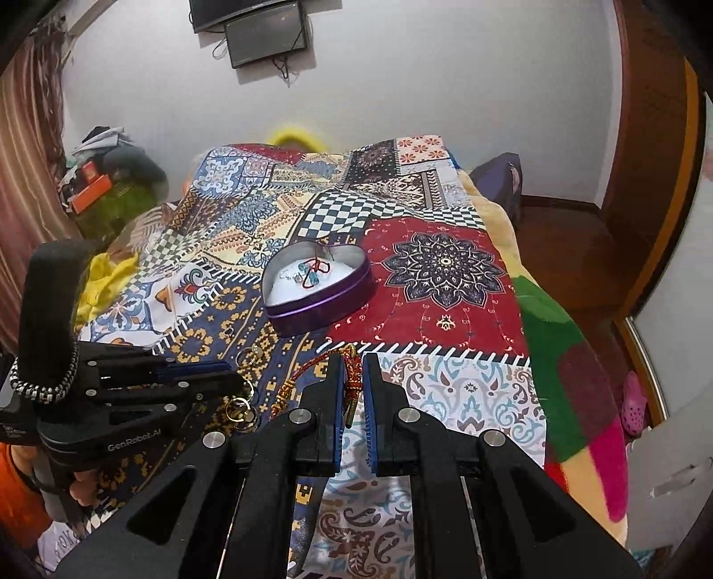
Out of point 330,230 and point 394,511, which one is the farther away? point 330,230
Please report the distance between the lens and point 140,434. 8.9 centimeters
How much farther away does point 276,268 sit than point 468,444? 19.5 centimeters
